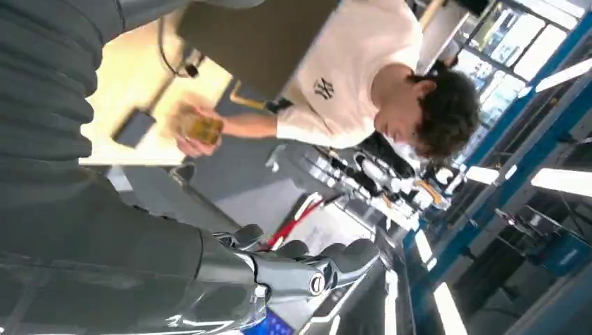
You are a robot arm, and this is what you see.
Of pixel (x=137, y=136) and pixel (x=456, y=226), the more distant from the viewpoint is pixel (x=456, y=226).
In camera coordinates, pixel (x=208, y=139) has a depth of 64 centimetres.
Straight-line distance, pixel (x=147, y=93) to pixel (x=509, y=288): 359 centimetres.
